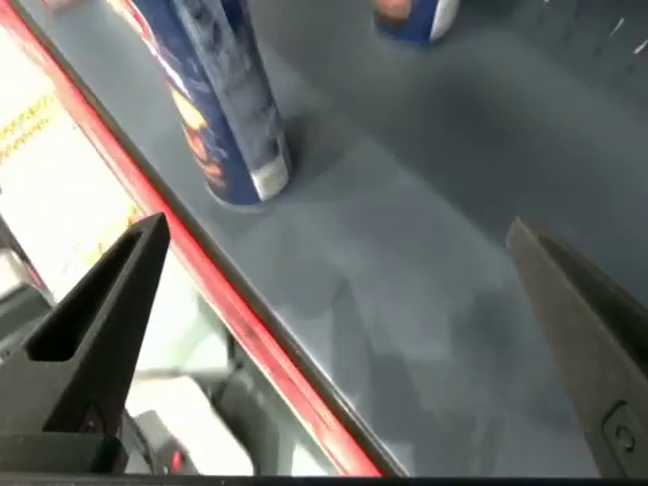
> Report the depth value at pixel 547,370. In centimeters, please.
around 27.2 centimeters
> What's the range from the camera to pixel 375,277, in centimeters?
around 30.3 centimeters
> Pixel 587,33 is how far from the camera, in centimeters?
around 34.9 centimeters
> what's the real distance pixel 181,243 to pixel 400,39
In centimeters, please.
around 25.6 centimeters
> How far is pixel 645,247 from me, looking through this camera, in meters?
around 0.300 meters
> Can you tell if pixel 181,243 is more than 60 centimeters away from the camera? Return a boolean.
false
